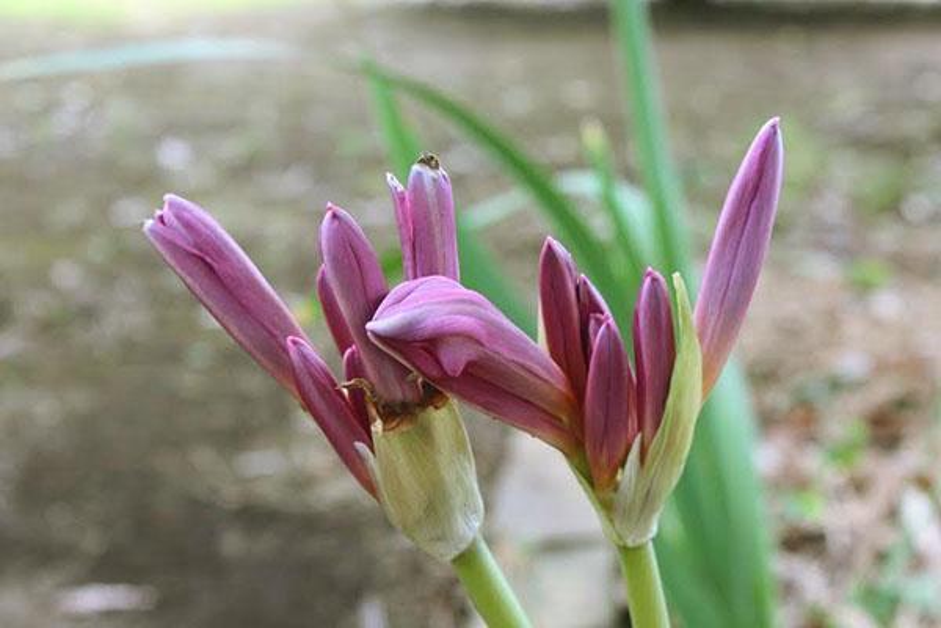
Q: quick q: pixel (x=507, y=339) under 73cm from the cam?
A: yes
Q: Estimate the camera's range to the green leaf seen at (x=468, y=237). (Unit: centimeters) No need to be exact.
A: ~64cm
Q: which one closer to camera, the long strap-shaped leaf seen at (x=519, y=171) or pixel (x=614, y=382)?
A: pixel (x=614, y=382)
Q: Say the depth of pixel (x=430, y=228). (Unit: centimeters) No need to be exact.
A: ~35cm
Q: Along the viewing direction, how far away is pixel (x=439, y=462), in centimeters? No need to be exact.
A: ~35cm
